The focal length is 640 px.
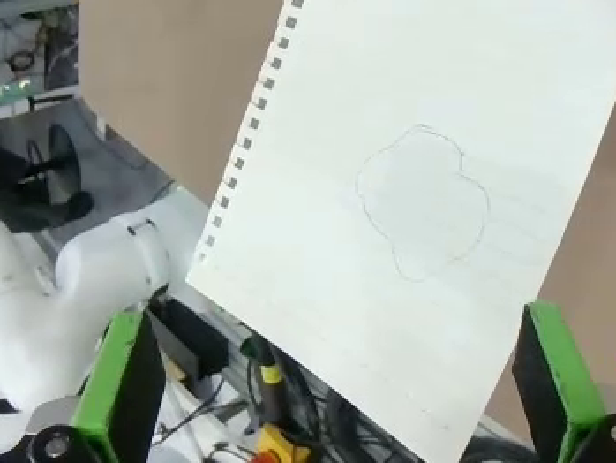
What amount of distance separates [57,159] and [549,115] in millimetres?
2885

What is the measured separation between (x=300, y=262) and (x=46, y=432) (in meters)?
0.137

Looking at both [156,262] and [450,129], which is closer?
[450,129]

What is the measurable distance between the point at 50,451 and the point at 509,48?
0.573 ft

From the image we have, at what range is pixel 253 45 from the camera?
0.538 meters

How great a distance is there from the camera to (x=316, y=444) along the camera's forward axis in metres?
0.930

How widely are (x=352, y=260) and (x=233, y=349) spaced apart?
81.9 centimetres

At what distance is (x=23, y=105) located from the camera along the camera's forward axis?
7.902ft

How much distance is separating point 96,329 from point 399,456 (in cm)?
42.1

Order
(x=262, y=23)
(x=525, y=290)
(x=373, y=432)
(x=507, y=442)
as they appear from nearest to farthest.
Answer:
(x=525, y=290)
(x=262, y=23)
(x=507, y=442)
(x=373, y=432)

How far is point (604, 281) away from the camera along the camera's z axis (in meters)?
0.382

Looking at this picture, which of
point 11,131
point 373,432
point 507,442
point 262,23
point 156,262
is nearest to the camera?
point 262,23

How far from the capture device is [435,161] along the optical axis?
206 millimetres

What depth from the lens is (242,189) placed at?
0.244 meters

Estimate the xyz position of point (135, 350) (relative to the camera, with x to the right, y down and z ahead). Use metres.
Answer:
(-0.037, 0.026, 0.133)

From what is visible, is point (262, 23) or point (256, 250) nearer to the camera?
point (256, 250)

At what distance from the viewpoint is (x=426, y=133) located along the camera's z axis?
0.208 meters

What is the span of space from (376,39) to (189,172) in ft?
1.578

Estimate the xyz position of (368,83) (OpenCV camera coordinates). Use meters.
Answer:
(0.021, -0.051, 0.219)

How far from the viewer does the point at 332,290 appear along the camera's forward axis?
0.730ft

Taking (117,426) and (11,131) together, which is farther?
(11,131)

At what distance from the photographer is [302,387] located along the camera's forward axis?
2.905 feet

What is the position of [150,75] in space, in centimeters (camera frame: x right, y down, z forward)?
(-17.3, -16.5, 66.8)
